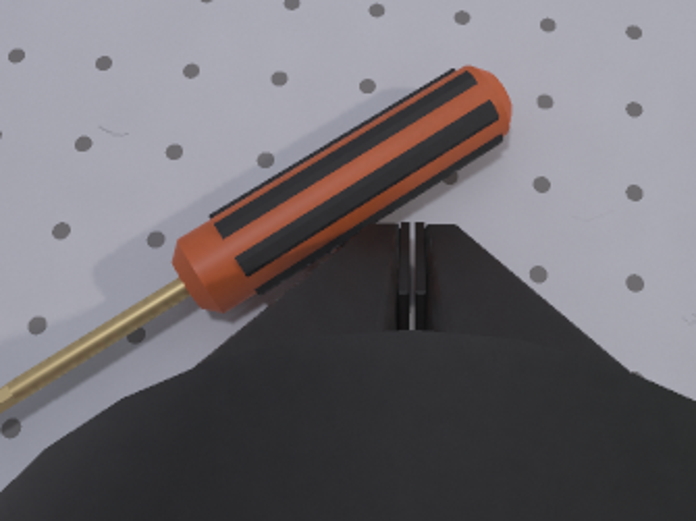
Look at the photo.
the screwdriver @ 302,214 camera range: 6 inches.
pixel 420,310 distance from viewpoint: 5 inches.
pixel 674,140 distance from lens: 7 inches.
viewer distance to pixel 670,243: 7 inches.
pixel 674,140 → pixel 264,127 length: 3 inches.
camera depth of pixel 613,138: 7 inches.
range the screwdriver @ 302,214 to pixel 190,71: 2 inches.
